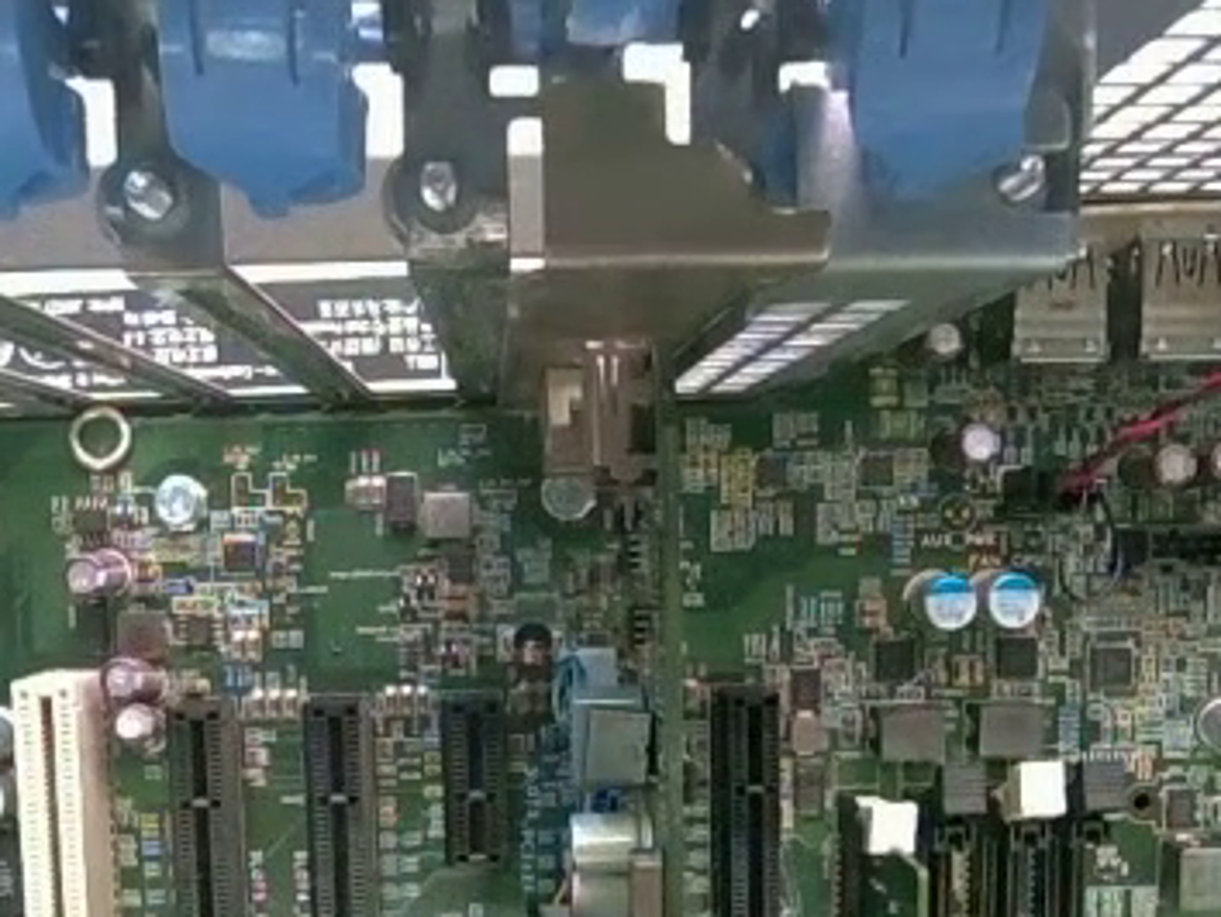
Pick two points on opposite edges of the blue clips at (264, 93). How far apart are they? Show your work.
Physical size ≈ 1.2 cm
Opposite edges: (165, 100), (357, 88)
Size in the image = √((357 - 165)² + (100 - 88)²) = 192 px
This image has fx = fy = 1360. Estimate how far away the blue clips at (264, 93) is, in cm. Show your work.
Depth = focal length × physical size / size in the image = 1360 × 1.2 / 192 = 8.5 cm
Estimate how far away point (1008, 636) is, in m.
0.208
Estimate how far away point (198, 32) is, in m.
0.079
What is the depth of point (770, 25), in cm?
9.2
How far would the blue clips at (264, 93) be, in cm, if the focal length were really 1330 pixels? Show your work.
Depth = focal length × physical size / size in the image = 1330 × 1.2 / 192 = 8.3 cm
